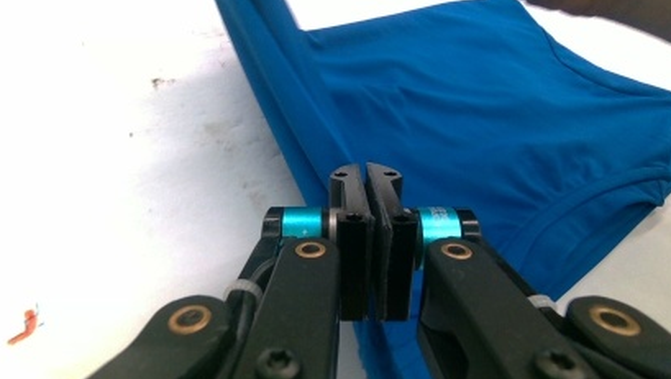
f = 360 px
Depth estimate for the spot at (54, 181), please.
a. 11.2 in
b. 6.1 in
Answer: b
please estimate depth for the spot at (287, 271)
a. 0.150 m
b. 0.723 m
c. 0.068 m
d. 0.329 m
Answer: c
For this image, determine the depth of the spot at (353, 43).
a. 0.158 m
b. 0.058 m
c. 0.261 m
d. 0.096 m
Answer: c
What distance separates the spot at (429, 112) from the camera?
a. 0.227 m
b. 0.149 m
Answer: a
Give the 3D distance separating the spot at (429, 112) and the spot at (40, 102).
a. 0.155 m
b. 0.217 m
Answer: b
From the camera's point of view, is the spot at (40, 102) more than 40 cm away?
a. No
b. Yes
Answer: a
